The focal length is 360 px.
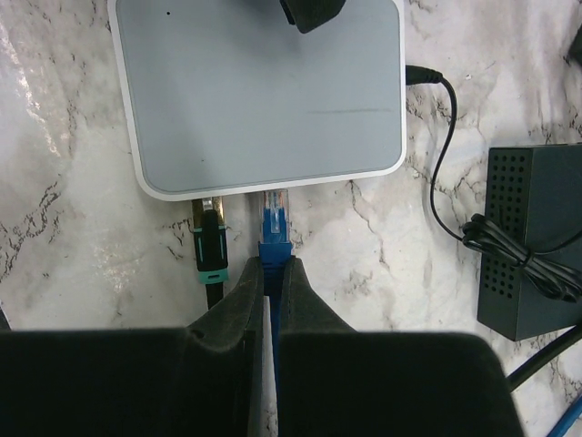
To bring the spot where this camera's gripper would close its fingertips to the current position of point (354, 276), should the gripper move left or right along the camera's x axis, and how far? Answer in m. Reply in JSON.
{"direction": "right", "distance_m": 0.036}

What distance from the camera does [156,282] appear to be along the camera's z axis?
145 millimetres

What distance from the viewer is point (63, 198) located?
12.9 centimetres

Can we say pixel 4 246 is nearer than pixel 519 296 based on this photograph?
Yes

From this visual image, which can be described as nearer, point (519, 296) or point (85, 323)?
point (85, 323)

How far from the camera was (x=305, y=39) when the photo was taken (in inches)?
4.89

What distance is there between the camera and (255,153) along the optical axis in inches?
4.95

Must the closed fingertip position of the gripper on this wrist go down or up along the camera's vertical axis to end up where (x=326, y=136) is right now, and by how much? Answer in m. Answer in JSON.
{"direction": "up", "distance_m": 0.051}

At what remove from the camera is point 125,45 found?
10.8 cm

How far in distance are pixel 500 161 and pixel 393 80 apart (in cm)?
8.3

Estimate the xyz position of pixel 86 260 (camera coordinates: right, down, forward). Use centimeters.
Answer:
(-7.9, 1.5, 13.6)

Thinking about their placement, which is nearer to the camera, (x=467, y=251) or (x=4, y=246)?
(x=4, y=246)

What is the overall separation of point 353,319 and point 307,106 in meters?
0.106

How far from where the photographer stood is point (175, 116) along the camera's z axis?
116mm

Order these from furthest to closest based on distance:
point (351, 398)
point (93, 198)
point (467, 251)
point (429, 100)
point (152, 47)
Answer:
point (467, 251) → point (429, 100) → point (93, 198) → point (152, 47) → point (351, 398)

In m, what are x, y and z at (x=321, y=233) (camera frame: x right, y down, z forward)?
(0.013, 0.006, 0.165)

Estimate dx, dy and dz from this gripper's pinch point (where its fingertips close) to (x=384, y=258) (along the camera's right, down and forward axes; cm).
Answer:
(5.1, -0.1, 2.9)

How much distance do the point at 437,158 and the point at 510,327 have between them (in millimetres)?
96

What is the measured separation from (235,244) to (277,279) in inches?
1.62

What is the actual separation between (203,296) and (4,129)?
9.3 cm

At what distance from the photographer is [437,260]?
0.621 feet

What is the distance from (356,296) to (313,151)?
0.265 feet

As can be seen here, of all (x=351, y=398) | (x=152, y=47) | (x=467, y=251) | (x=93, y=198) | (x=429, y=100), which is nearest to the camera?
(x=351, y=398)

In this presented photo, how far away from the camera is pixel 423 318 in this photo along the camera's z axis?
193 millimetres

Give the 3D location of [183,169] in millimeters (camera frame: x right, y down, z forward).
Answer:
(-37, -17, 119)

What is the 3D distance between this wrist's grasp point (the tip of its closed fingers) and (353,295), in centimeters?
4.8

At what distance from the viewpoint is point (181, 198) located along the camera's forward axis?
0.397 feet
